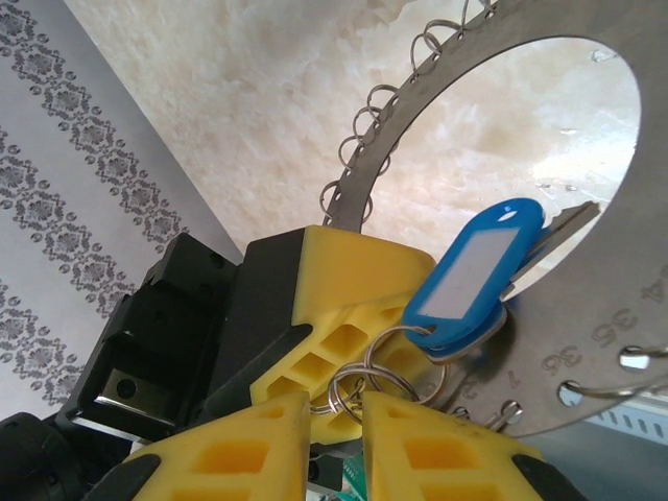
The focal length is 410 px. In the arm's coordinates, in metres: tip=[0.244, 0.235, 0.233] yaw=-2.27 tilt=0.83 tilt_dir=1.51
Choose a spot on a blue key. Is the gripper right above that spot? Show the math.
Blue key: pixel (475, 278)
Spot straight below the gripper: (402, 333)
Gap right in the picture ~ 0.008 m
Gap up in the picture ~ 0.024 m
Picture right, in the arm's axes = (cos(yaw), sin(yaw)) = (cos(-2.27), sin(-2.27)) = (-0.644, -0.765)
Picture up, in the arm's axes = (-sin(yaw), cos(yaw)) = (0.765, -0.644)
Move = gap right * picture right + gap up * picture up = 0.008 * (-0.644, -0.765) + 0.024 * (0.765, -0.644) = (0.013, -0.022) m
New position = tip + move = (0.244, 0.235) + (0.013, -0.022) = (0.257, 0.213) m
Distance to move = sqrt(0.013**2 + (-0.022)**2) = 0.026 m
Lined up (within 0.02 m)? 0.026 >= 0.02, so no
